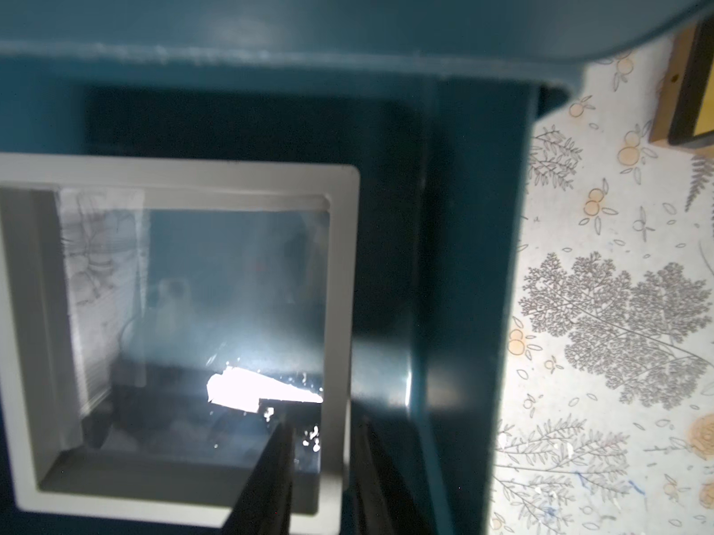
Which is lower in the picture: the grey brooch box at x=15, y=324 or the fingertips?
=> The fingertips.
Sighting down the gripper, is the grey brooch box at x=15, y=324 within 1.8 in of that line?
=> no
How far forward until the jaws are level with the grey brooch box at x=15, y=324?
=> Approximately 1.4 cm.
